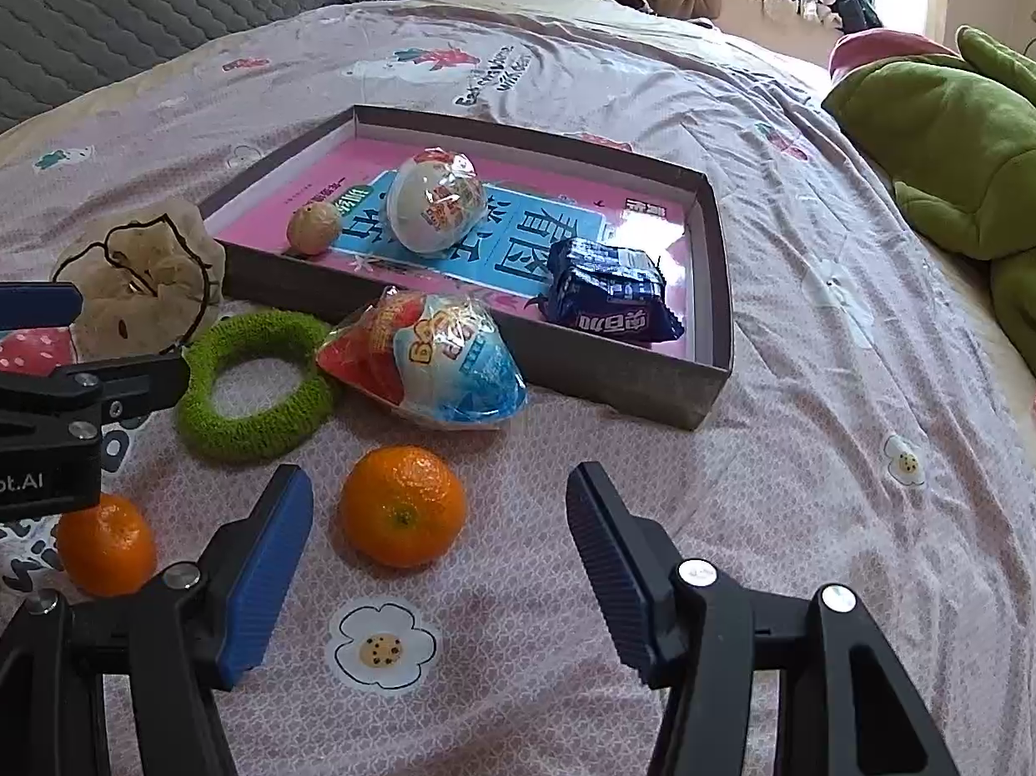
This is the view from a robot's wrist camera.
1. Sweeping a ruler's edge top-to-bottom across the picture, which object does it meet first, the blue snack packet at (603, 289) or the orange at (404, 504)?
The blue snack packet.
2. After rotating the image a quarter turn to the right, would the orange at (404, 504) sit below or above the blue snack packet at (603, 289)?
Above.
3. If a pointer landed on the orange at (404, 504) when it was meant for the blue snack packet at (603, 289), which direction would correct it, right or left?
Right.
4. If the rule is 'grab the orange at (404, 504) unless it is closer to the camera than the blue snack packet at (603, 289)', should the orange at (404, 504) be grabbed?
No.
